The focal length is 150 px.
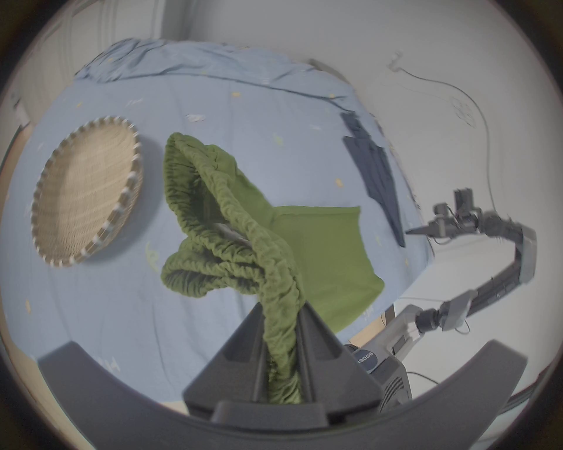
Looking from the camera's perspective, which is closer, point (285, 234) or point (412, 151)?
point (285, 234)

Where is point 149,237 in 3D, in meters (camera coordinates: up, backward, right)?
(-0.021, -0.212, -0.232)

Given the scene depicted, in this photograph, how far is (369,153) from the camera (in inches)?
23.43

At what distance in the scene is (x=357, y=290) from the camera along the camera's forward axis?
34.0 cm

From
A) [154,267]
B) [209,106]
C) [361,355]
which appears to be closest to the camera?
[154,267]

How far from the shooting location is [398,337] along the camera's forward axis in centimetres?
33.8

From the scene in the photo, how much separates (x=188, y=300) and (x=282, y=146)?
429mm

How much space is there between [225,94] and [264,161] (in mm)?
304

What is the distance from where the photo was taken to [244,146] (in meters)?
0.347

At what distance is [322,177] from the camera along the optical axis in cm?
42.9

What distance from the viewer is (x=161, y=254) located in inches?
8.47

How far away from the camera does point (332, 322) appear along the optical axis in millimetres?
279

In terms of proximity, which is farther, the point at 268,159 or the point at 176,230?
the point at 268,159

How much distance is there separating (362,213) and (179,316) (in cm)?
54.7

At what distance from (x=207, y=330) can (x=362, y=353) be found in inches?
15.15

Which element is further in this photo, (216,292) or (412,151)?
(412,151)

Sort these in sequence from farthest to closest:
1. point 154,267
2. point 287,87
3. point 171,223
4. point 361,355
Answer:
point 287,87 → point 361,355 → point 171,223 → point 154,267

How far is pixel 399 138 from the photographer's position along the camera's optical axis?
2.542ft

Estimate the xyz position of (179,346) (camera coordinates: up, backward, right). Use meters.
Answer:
(-0.206, -0.179, -0.173)

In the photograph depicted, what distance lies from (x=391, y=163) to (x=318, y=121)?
53.6 centimetres

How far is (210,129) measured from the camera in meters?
0.320

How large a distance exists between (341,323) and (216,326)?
0.266m

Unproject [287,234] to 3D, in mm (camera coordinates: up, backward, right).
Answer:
(-18, -309, 12)
